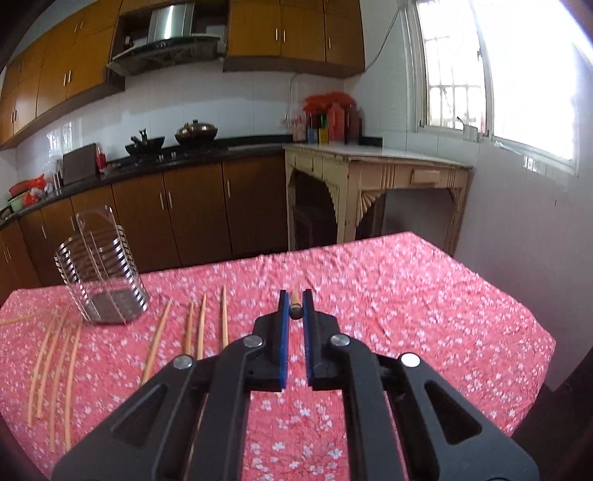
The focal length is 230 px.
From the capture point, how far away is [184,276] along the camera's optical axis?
0.384 metres

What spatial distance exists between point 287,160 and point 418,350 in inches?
48.14

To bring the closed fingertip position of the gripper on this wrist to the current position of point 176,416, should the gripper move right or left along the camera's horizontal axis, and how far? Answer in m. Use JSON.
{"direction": "left", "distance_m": 0.035}

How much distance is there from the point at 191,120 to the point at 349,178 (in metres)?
1.496

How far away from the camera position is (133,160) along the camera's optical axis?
1399 millimetres

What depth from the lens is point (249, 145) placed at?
5.692 feet

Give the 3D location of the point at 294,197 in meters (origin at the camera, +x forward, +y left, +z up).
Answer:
(1.388, 0.005, 0.274)

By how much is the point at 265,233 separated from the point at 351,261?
3.752 feet

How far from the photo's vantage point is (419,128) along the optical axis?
4.018 ft

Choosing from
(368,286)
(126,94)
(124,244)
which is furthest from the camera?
(126,94)

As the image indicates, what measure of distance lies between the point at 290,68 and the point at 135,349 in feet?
6.532

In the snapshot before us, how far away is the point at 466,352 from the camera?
216mm

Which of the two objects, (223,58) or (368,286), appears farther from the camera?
(223,58)

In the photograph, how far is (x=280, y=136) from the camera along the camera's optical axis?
1.788 metres

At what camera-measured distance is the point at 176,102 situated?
138.2 cm

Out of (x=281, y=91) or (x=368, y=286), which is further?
(x=281, y=91)

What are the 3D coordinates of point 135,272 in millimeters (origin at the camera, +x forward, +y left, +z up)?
(275, 237, -46)

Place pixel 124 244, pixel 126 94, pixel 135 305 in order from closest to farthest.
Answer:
pixel 124 244 → pixel 135 305 → pixel 126 94

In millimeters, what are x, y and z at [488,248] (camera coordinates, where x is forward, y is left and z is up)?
(836, -961, -36)

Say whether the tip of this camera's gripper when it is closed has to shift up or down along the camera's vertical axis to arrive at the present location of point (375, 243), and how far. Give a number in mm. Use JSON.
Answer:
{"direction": "up", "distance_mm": 32}

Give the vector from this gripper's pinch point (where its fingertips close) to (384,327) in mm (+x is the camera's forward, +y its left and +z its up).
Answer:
(152, -120, -82)

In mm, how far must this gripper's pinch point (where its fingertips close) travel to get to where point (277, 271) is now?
284

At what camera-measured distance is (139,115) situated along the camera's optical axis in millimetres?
1302

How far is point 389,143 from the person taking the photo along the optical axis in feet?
4.747

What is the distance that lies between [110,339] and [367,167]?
777mm

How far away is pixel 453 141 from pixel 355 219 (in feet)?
2.721

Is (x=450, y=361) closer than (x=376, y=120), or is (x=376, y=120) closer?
(x=450, y=361)
